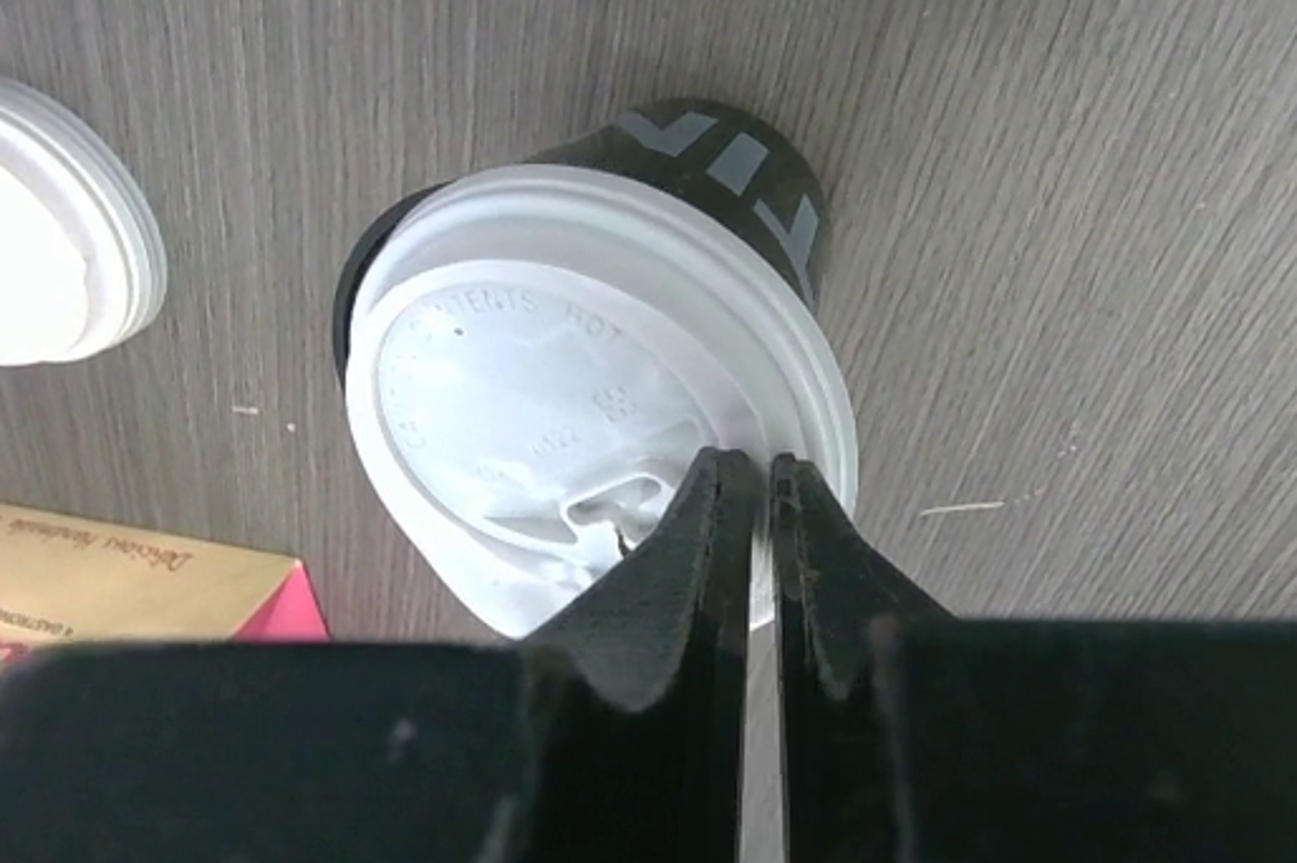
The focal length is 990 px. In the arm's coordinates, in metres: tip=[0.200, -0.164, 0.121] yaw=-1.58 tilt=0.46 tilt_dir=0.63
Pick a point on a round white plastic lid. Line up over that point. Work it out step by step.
Round white plastic lid: at (579, 379)
Spot straight below the gripper: (890, 207)
Gap right in the image ≈ -0.025 m
Gap up in the image ≈ 0.015 m, after correcting for the viewing angle (in raw pixels, the point is below the landing spot)
Image right, in the arm's axes = (cos(yaw), sin(yaw)) = (cos(-1.58), sin(-1.58)) = (-0.009, -1.000)
Image up, in the arm's axes = (-sin(yaw), cos(yaw)) = (1.000, -0.009)
Move = gap right × image right + gap up × image up = -0.025 × (-0.009, -1.000) + 0.015 × (1.000, -0.009) = (0.015, 0.025) m
Target = tip + move = (0.200, -0.164) + (0.015, 0.025) = (0.215, -0.139) m
Distance to move = √(0.015² + 0.025²) = 0.029 m
Lined up before moving (within 0.02 m)? 0.029 ≥ 0.02, so no
